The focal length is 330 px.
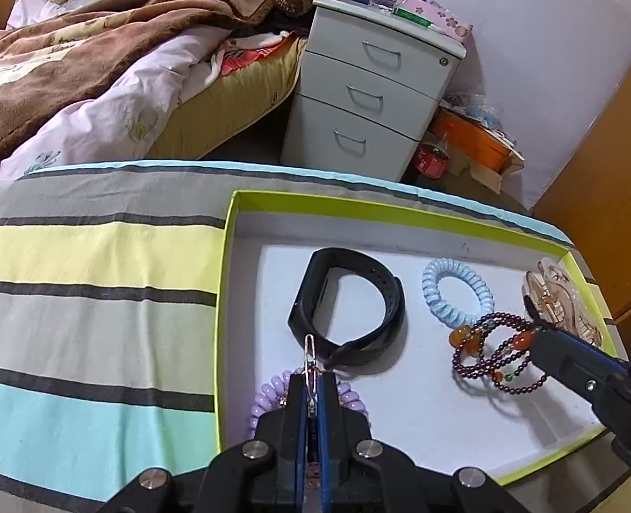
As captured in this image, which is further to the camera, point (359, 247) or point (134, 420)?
point (359, 247)

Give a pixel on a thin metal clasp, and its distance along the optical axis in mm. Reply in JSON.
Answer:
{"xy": [310, 357], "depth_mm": 143}

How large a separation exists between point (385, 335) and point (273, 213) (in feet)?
0.29

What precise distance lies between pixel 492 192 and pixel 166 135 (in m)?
1.06

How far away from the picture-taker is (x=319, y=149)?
39.56 inches

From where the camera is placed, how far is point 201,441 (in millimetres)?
114

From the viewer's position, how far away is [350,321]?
167 millimetres

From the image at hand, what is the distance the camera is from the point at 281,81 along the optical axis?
80.9 centimetres

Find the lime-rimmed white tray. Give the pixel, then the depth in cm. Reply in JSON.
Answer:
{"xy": [367, 208], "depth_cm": 18.7}

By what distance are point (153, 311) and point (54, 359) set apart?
2.29 inches

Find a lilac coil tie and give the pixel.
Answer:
(270, 396)

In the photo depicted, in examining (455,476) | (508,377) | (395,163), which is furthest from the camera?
(395,163)

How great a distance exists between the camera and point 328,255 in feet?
0.56

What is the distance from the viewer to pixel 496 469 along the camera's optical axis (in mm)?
128

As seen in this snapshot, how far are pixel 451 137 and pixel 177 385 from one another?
1.13 meters

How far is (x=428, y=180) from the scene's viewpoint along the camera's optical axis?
3.445ft

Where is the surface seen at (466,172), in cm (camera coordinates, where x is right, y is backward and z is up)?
(53.0, -106.4, 30.8)

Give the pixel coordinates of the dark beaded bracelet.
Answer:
[497, 353]

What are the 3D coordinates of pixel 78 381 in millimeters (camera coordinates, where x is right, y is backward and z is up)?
(-107, -113, -53)

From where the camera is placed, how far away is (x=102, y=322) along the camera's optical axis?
0.13 m

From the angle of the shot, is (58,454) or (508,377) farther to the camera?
(508,377)
